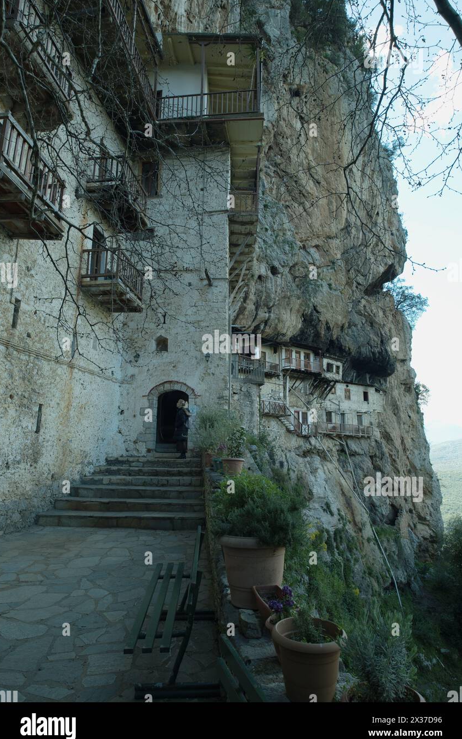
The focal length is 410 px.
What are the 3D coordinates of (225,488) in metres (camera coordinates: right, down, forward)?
(-0.06, 1.23, 4.30)

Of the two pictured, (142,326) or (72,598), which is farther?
(142,326)

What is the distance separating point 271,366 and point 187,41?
16.3m

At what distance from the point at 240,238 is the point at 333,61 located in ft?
51.6

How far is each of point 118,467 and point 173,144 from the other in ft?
34.1

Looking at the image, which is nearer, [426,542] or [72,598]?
[72,598]

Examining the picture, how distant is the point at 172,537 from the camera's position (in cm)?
683

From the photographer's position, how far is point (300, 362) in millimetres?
26717

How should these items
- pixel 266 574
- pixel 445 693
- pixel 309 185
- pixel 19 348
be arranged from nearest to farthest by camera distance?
pixel 266 574 < pixel 19 348 < pixel 445 693 < pixel 309 185

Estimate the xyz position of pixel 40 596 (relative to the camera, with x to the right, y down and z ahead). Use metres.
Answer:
(-2.00, 2.39, 4.35)

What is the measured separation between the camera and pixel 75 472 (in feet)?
31.8

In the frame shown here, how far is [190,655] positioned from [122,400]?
1033cm

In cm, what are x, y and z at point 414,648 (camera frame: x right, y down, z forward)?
(78, 119, 175)

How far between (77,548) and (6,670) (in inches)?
133

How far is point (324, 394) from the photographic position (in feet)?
95.2

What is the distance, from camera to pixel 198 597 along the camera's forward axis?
4.44 m

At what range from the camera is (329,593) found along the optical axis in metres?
8.19

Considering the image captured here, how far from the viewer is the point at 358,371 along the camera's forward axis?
31.3 m

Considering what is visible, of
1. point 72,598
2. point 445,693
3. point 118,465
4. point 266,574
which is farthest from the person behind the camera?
point 445,693

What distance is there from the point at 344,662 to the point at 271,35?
86.3ft

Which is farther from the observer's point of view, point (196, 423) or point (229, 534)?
point (196, 423)

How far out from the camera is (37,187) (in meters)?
3.00

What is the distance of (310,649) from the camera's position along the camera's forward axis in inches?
69.5
